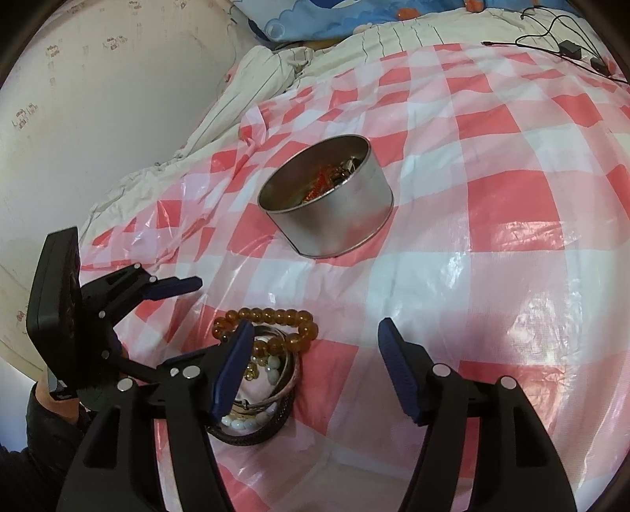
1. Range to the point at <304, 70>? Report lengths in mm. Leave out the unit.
651
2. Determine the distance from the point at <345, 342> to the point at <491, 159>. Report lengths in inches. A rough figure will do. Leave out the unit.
6
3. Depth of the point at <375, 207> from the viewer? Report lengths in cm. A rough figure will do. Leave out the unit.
16
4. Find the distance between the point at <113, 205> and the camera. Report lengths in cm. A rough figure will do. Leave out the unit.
47
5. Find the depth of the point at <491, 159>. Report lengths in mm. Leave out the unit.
122
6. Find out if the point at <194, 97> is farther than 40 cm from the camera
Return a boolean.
True
